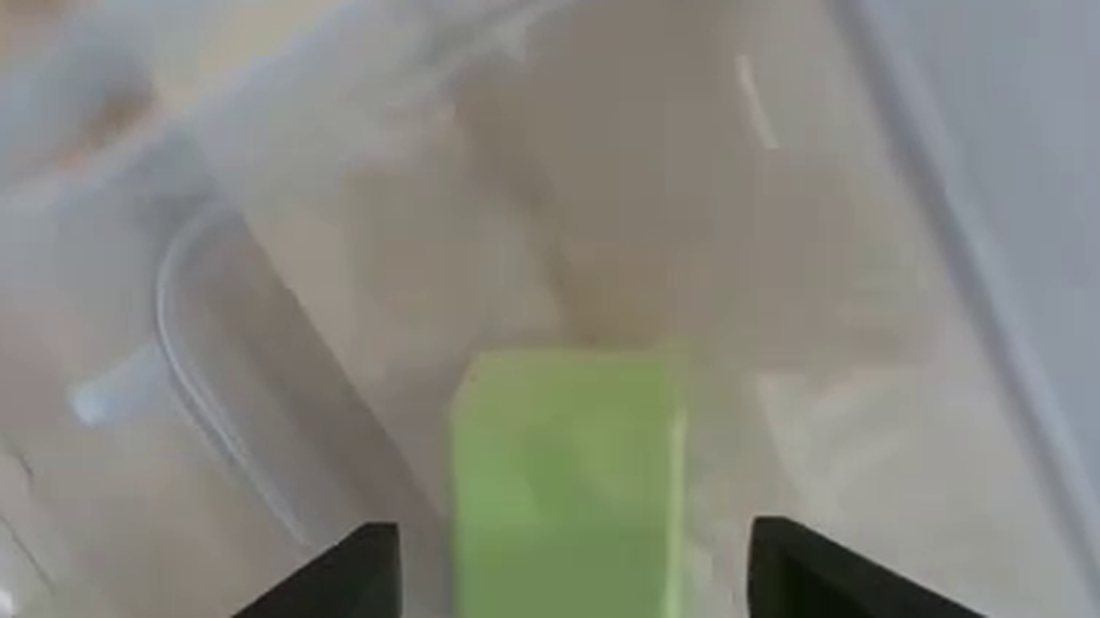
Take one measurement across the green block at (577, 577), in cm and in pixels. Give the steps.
Physical span ≈ 3.1 cm
Opposite edges: (453, 577), (681, 577)
Apparent span = 681 - 453 = 228 px
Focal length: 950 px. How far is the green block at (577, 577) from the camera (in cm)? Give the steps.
Depth = focal length * physical span / apparent span = 950 * 3.1 / 228 = 12.9 cm
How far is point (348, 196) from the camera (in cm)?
14.5
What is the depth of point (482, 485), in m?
0.125
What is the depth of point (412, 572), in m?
0.170
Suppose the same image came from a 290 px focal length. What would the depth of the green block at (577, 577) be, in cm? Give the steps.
Depth = focal length * physical span / apparent span = 290 * 3.1 / 228 = 3.9 cm
